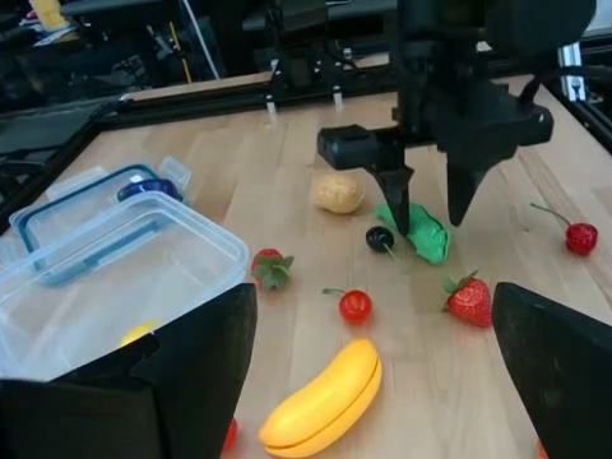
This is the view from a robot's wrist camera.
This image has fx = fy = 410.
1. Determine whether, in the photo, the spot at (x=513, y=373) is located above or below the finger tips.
below
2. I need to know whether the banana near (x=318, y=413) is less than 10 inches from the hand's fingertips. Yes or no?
yes
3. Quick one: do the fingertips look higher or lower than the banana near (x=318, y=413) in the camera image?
higher
